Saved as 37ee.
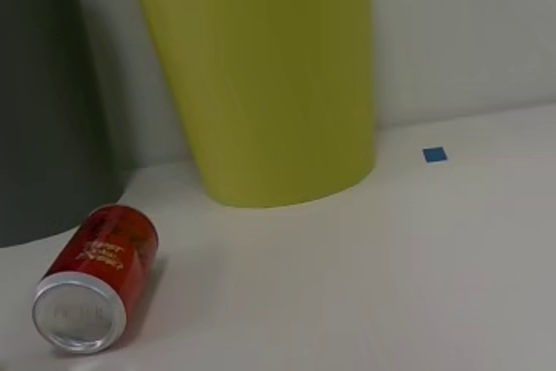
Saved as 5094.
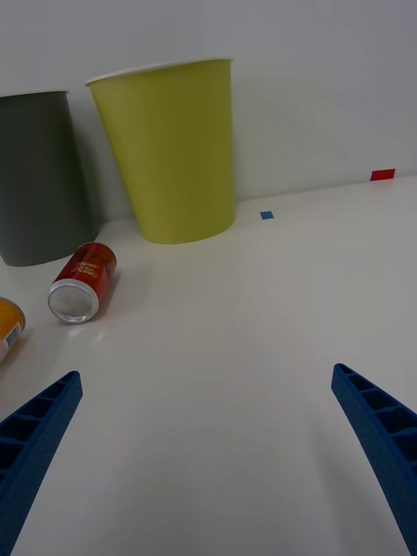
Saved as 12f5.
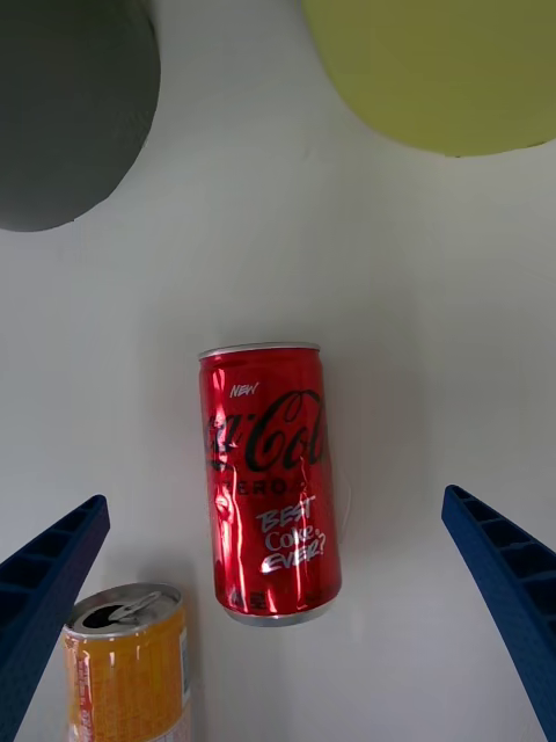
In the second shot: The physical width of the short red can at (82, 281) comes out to 5.2 cm.
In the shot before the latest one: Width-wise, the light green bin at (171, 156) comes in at 16.8 cm.
